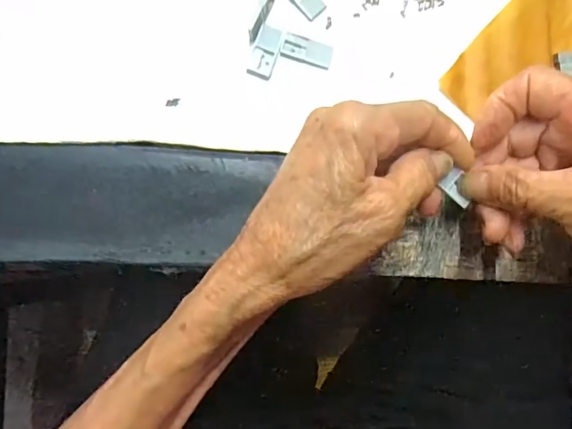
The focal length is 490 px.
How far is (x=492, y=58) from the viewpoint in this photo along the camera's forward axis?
0.861ft

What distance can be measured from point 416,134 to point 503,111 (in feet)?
0.17

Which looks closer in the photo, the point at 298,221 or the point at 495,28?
the point at 298,221

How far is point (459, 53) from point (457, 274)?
122 mm

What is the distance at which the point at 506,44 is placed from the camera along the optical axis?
0.865ft

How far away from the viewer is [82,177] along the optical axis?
0.818 ft

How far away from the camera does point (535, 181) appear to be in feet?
0.64

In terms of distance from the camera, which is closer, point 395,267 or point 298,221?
point 298,221

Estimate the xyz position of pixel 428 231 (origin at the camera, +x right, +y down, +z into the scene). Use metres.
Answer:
(0.078, 0.009, 0.263)

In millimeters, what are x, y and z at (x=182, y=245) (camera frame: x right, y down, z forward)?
(-50, 15, 246)

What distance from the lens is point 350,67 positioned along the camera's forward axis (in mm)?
268

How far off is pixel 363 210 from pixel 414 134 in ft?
0.14

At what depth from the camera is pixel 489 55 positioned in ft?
0.86

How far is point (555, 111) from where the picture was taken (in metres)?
0.20

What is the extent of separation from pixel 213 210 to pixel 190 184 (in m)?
0.02

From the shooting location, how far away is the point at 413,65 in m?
0.26

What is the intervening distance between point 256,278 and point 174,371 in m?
0.05

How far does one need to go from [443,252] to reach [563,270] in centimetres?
7.0

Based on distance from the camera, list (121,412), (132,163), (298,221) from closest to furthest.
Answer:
(298,221) → (121,412) → (132,163)

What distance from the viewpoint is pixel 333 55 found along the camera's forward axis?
269mm

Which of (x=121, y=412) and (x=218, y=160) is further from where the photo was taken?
(x=218, y=160)

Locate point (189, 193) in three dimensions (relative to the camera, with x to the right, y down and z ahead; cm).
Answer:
(-4.8, -1.0, 25.0)

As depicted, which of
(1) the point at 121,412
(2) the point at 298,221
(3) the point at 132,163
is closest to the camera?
(2) the point at 298,221
